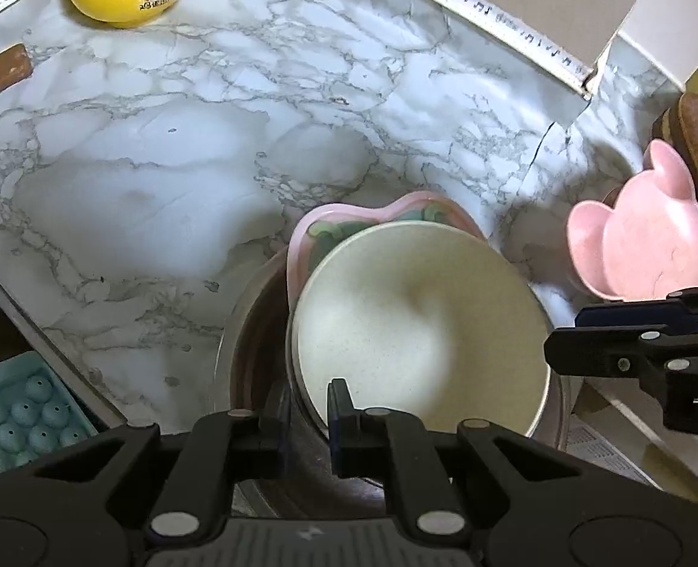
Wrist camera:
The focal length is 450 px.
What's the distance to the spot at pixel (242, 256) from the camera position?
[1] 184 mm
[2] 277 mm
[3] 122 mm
[2] 277 mm
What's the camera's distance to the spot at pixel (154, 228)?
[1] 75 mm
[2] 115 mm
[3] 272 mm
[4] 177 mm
[3] 272 mm
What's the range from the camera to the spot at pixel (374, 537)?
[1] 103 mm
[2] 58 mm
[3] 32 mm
[2] 58 mm
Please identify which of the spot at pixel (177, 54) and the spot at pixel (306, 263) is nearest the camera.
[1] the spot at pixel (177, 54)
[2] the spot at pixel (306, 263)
[2] the spot at pixel (306, 263)
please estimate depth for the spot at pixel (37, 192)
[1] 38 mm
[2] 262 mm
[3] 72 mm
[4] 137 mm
[2] 262 mm
